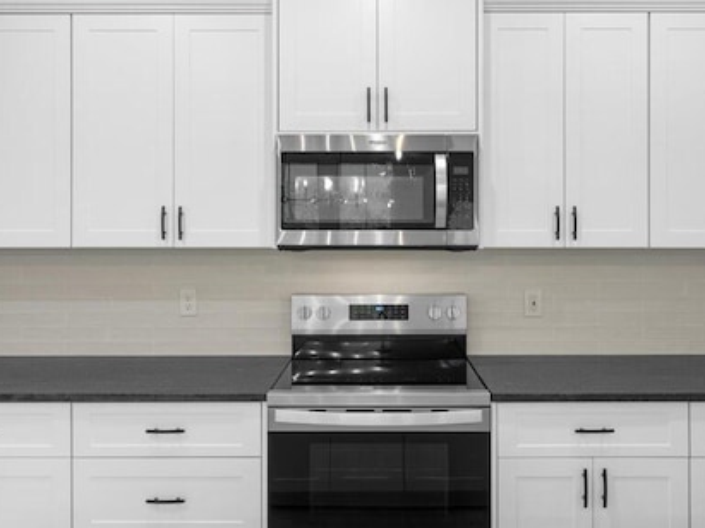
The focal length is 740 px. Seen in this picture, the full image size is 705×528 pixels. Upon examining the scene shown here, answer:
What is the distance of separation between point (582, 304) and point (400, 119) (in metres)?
1.12

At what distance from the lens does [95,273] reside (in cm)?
306

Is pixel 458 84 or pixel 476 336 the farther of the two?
pixel 476 336

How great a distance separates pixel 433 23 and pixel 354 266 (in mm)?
1006

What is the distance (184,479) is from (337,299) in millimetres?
888

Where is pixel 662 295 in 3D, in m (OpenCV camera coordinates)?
(1.27, 0.13, 2.99)

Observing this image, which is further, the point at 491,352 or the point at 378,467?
the point at 491,352

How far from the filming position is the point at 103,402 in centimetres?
242

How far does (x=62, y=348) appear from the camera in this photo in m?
3.08

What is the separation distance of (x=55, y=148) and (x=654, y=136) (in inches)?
85.7

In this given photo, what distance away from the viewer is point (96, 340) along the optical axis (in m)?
3.07

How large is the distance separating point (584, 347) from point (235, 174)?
1.56 m

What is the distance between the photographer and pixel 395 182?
2.58m

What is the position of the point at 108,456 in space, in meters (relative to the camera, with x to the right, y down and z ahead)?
(-0.79, 0.62, 2.44)

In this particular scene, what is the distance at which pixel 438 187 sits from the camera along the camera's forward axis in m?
2.56

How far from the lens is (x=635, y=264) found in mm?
2998

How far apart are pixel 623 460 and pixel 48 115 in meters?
2.32

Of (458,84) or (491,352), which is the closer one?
(458,84)

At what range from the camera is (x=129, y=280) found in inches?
121

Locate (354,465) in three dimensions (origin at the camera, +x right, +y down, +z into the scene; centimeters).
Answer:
(1, 64, 236)

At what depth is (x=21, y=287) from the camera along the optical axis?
3.07 meters
